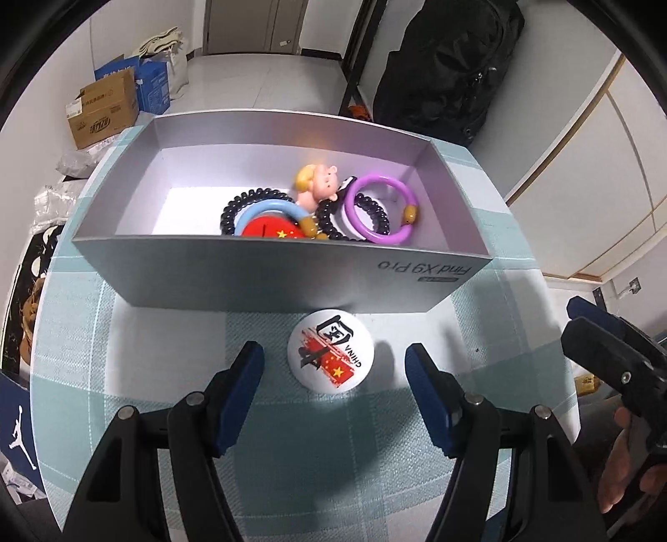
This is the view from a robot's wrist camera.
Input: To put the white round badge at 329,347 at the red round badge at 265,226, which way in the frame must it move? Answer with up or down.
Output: Up
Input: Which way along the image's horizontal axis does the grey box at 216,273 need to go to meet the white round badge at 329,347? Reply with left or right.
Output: Right
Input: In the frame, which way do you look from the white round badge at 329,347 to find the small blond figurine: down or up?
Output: Up
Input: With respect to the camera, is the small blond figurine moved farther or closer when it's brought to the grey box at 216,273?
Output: Closer
